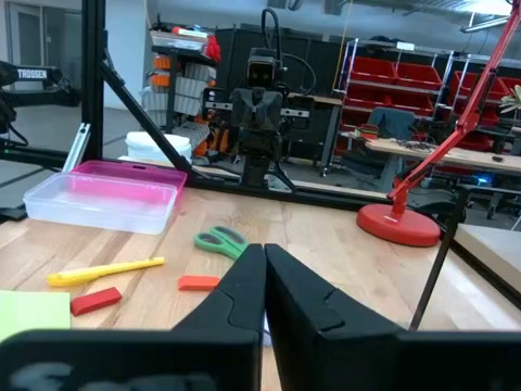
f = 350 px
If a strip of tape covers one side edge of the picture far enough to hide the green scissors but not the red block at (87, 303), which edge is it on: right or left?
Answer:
right
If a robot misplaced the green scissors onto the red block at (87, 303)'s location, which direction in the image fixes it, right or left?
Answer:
right
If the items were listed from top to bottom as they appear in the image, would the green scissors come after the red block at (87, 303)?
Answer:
no
